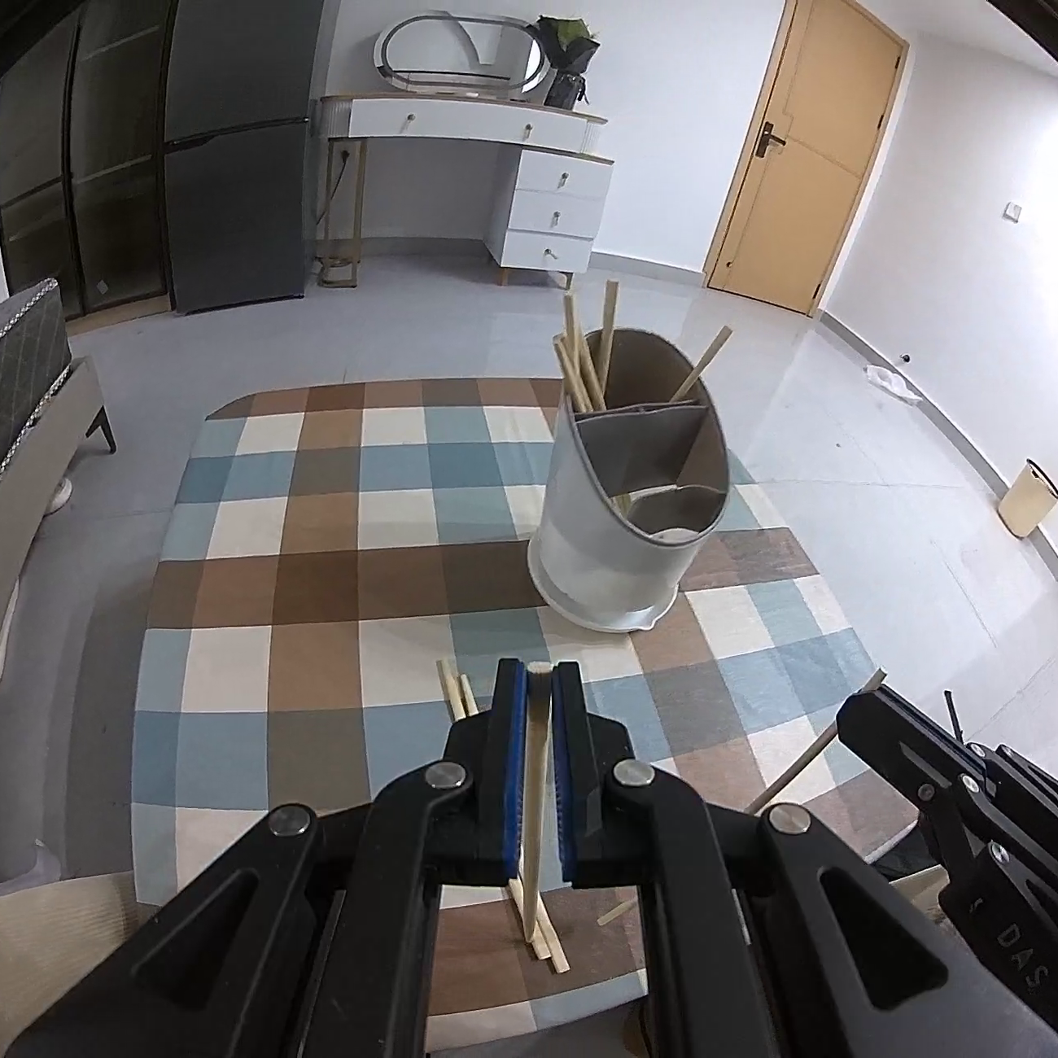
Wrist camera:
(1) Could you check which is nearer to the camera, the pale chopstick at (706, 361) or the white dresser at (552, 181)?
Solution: The pale chopstick is closer to the camera.
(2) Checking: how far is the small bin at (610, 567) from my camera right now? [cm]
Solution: It's roughly 29.7 cm from the lens.
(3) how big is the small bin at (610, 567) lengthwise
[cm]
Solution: Best guess, 19.9 cm.
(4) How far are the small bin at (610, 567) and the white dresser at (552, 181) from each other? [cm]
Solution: I get 168.4 cm.
